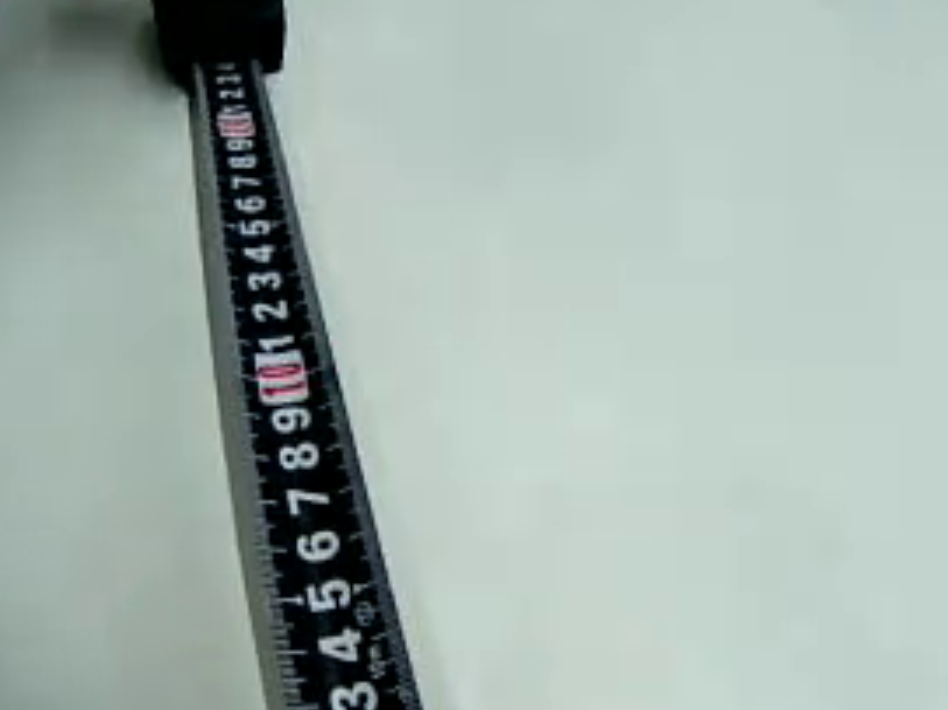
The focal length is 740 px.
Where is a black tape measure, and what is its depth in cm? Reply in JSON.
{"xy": [334, 652], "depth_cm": 13.1}
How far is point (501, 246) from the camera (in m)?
0.195
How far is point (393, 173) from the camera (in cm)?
21.2
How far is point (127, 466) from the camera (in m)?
0.168
